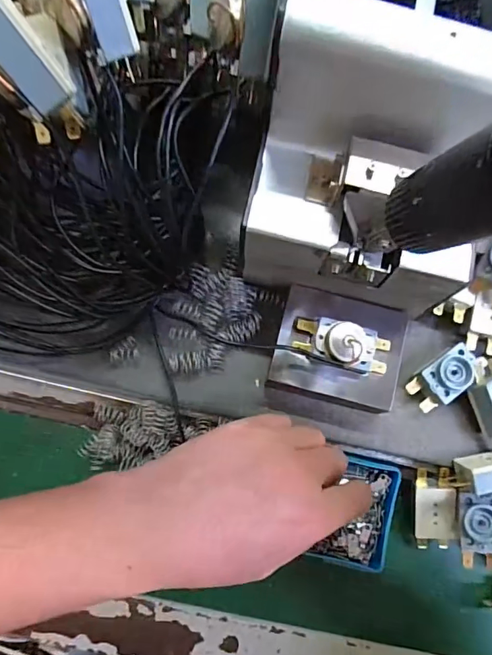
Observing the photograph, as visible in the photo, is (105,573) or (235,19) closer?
(105,573)

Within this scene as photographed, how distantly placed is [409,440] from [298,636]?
0.156 metres

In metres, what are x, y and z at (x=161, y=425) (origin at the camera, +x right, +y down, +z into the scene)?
(-0.056, 0.066, 0.300)

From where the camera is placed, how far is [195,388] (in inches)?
11.85

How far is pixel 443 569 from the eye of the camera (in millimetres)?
305

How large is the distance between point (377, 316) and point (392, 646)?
9.02 inches

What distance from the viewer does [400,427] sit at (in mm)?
299

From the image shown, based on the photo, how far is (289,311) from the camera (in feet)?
0.957

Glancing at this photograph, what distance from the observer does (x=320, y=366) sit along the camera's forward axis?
28.5 centimetres

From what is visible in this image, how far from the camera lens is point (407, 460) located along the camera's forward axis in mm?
302

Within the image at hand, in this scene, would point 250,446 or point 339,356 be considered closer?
point 250,446

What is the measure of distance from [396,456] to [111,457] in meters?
0.196

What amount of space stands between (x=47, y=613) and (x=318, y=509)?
4.98 inches

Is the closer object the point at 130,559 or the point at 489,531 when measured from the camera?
the point at 130,559

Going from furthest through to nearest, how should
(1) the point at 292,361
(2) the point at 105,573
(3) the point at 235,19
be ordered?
(1) the point at 292,361
(3) the point at 235,19
(2) the point at 105,573

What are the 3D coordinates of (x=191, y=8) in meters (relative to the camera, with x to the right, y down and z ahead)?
(-0.026, -0.155, 0.240)

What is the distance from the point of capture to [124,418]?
1.034ft

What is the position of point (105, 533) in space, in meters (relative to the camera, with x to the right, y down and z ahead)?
(-0.061, 0.090, 0.194)

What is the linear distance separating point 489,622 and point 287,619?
146 millimetres

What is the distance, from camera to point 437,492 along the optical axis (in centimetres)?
29.7

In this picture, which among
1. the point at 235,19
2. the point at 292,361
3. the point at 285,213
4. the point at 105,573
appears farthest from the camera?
the point at 292,361

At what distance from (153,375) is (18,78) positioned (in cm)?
17.0

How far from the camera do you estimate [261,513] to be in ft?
0.675
